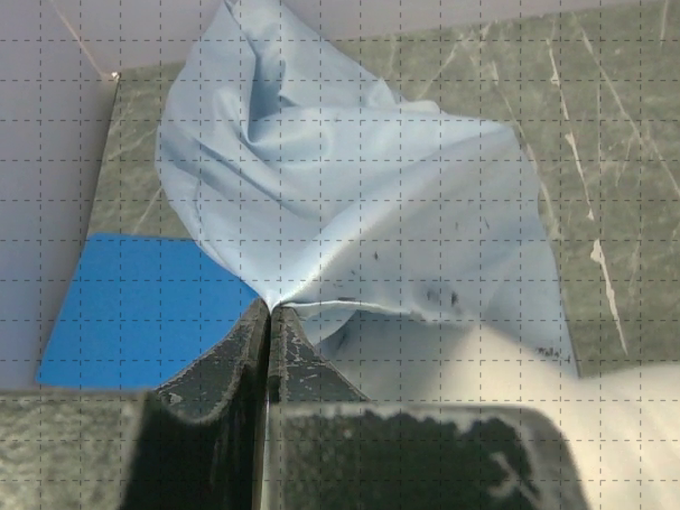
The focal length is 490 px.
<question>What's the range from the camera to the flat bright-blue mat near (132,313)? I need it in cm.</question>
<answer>About 44.9 centimeters.</answer>
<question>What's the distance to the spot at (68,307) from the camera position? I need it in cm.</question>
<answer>About 46.4 centimeters.</answer>
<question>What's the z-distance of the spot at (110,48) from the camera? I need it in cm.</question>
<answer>About 56.9 centimeters.</answer>
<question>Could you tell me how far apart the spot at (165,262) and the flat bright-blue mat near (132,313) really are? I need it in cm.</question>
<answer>About 5.8 centimeters.</answer>
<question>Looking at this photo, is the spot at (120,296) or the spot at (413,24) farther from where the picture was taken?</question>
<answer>The spot at (413,24).</answer>
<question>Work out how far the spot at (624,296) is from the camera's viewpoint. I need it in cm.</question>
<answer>About 42.6 centimeters.</answer>
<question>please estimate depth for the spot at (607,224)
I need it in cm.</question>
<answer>About 45.2 centimeters.</answer>
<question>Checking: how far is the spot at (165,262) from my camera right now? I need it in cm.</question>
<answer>About 46.5 centimeters.</answer>
